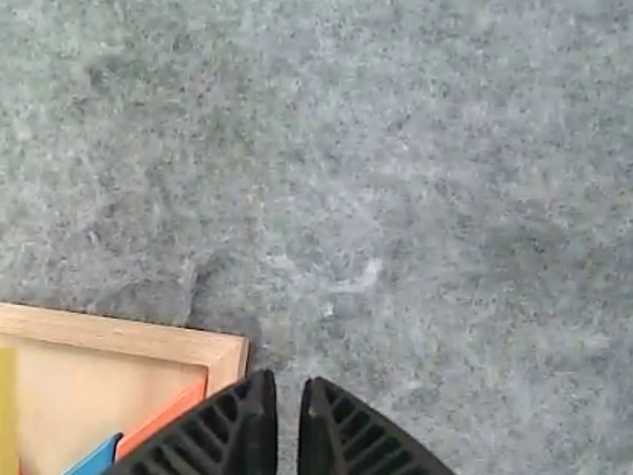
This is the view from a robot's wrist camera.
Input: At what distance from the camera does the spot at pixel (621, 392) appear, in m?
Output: I'd say 0.203 metres.
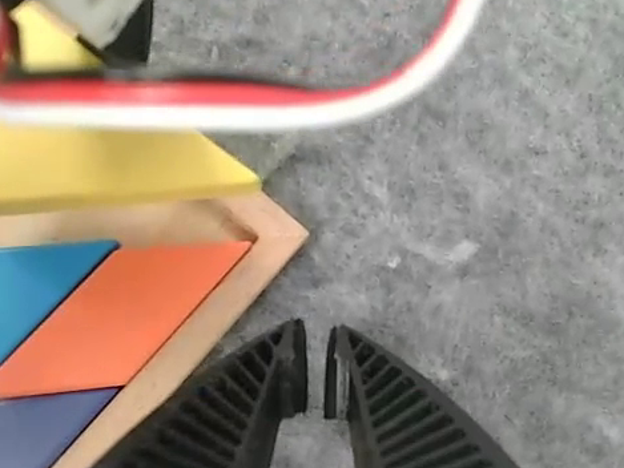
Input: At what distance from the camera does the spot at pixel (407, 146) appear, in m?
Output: I'd say 0.191 metres.
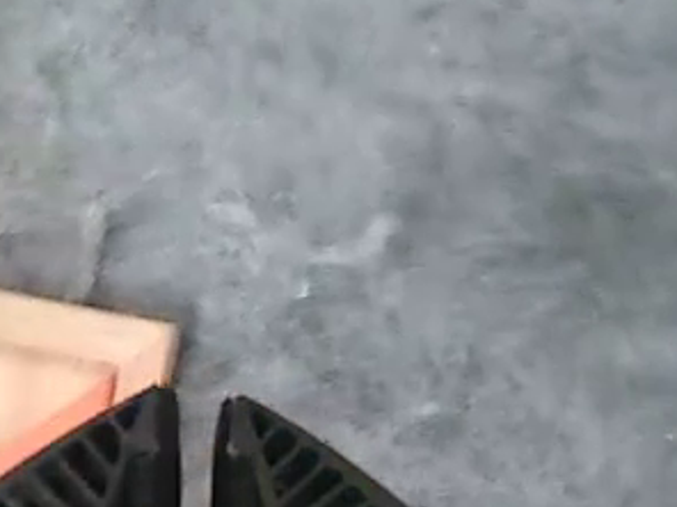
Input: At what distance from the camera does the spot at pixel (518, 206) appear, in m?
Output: I'd say 0.220 metres.
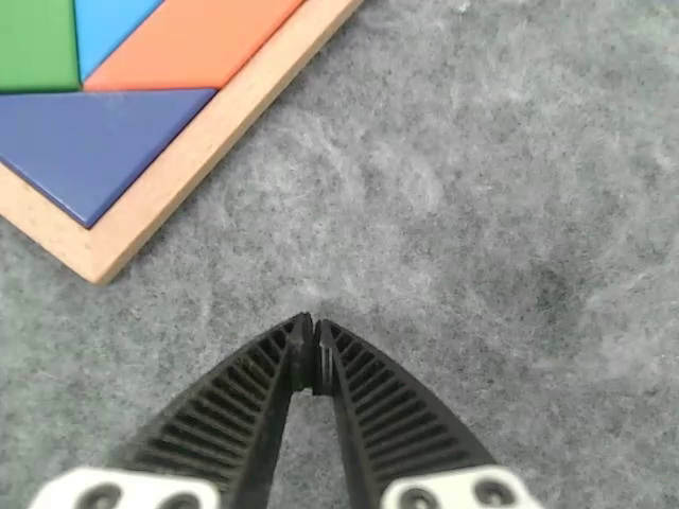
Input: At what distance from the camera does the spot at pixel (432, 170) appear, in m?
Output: I'd say 0.147 metres.
